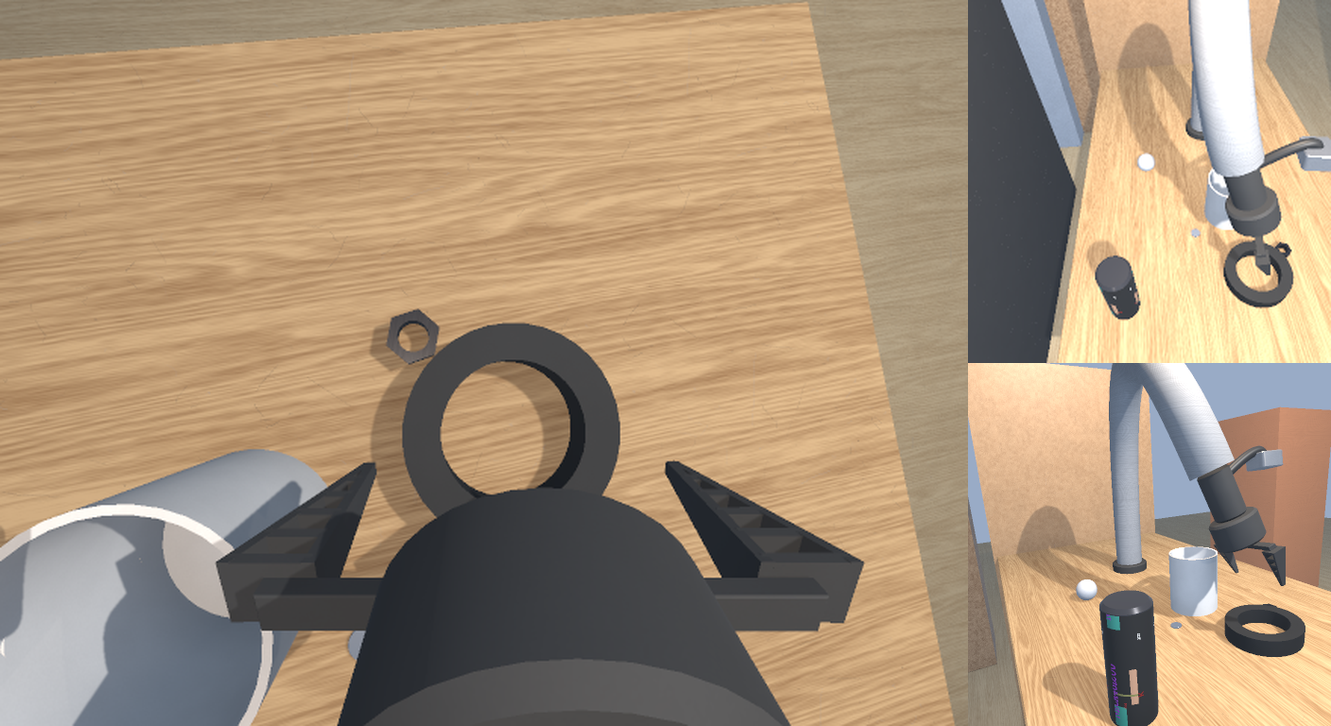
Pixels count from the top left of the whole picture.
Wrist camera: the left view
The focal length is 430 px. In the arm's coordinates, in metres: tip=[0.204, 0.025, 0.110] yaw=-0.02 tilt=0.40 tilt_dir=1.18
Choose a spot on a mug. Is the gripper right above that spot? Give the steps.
Mug: pixel (144, 603)
Where the gripper would land: (485, 436)
Offset right in the image ≈ -0.159 m
Offset up in the image ≈ -0.068 m
Image right, in the arm's axes = (cos(yaw), sin(yaw)) = (cos(-0.02), sin(-0.02)) = (1.000, -0.020)
Image up, in the arm's axes = (-sin(yaw), cos(yaw)) = (0.020, 1.000)
Move = offset right × image right + offset up × image up = -0.159 × (1.000, -0.020) + (-0.068) × (0.020, 1.000) = (-0.160, -0.065) m
Goal = tip + move = (0.204, 0.025) + (-0.160, -0.065) = (0.044, -0.040) m
Length of the move = √((-0.160)² + (-0.065)²) = 0.173 m
Lined up (within 0.02 m)? 0.173 ≥ 0.02, so no
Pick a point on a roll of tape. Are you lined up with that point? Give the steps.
Roll of tape: pixel (567, 377)
Where the gripper would land: (485, 436)
Offset right in the image ≈ 0.040 m
Offset up in the image ≈ 0.033 m
Image right, in the arm's axes = (cos(yaw), sin(yaw)) = (cos(-0.02), sin(-0.02)) = (1.000, -0.020)
Image up, in the arm's axes = (-sin(yaw), cos(yaw)) = (0.020, 1.000)
Move = offset right × image right + offset up × image up = 0.040 × (1.000, -0.020) + 0.033 × (0.020, 1.000) = (0.041, 0.032) m
Goal = tip + move = (0.204, 0.025) + (0.041, 0.032) = (0.245, 0.057) m
Length of the move = √(0.041² + 0.032²) = 0.052 m
Lined up (within 0.02 m)? 0.052 ≥ 0.02, so no
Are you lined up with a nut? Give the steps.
Nut: pixel (411, 320)
Where the gripper would land: (485, 436)
Offset right in the image ≈ -0.040 m
Offset up in the image ≈ 0.063 m
Image right, in the arm's axes = (cos(yaw), sin(yaw)) = (cos(-0.02), sin(-0.02)) = (1.000, -0.020)
Image up, in the arm's axes = (-sin(yaw), cos(yaw)) = (0.020, 1.000)
Move = offset right × image right + offset up × image up = -0.040 × (1.000, -0.020) + 0.063 × (0.020, 1.000) = (-0.039, 0.064) m
Goal = tip + move = (0.204, 0.025) + (-0.039, 0.064) = (0.165, 0.089) m
Length of the move = √((-0.039)² + 0.064²) = 0.075 m
Lined up (within 0.02 m)? 0.075 ≥ 0.02, so no
